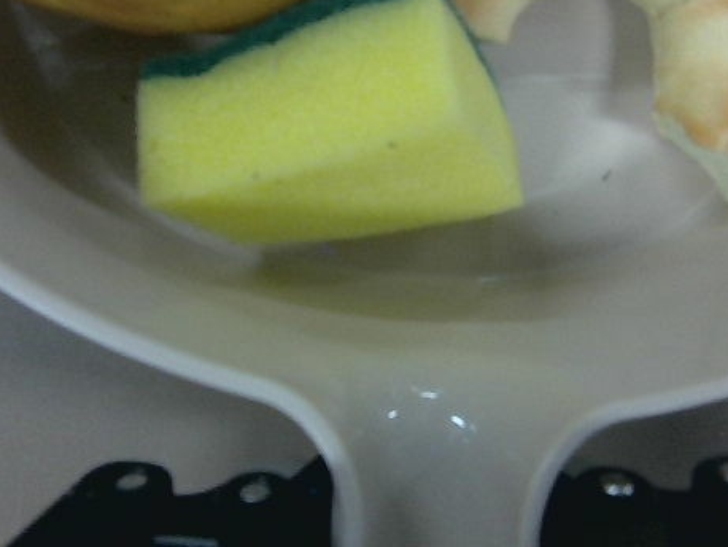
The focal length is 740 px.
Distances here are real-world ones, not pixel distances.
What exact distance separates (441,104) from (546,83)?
6.5 centimetres

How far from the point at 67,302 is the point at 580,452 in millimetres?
136

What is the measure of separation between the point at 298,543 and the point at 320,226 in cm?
6.7

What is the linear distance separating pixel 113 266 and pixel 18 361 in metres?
0.054

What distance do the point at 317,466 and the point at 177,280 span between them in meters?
0.055

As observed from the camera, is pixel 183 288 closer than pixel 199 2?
No

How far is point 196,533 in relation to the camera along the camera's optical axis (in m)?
0.105

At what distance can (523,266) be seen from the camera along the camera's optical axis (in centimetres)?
18.1

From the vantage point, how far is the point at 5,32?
0.161m

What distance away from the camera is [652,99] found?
0.178 meters

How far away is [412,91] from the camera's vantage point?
12.6 centimetres

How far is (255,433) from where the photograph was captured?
191 millimetres

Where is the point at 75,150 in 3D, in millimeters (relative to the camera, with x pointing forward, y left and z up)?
(168, 65, 28)

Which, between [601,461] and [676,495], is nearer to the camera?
[676,495]

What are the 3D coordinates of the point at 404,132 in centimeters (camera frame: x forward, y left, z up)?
(12.7, -0.7, 2.4)

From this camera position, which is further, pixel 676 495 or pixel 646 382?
pixel 646 382

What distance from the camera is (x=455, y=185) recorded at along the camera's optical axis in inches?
5.55

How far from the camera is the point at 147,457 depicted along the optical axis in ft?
0.626

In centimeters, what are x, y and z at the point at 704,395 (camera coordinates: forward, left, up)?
(13.4, -6.1, -2.2)

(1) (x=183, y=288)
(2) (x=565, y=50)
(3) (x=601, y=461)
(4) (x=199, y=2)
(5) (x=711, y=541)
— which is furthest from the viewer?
(3) (x=601, y=461)

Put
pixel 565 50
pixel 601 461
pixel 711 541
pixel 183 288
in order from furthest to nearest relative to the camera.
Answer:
1. pixel 601 461
2. pixel 565 50
3. pixel 183 288
4. pixel 711 541

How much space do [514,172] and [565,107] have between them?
0.043m

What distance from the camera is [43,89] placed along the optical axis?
0.546ft
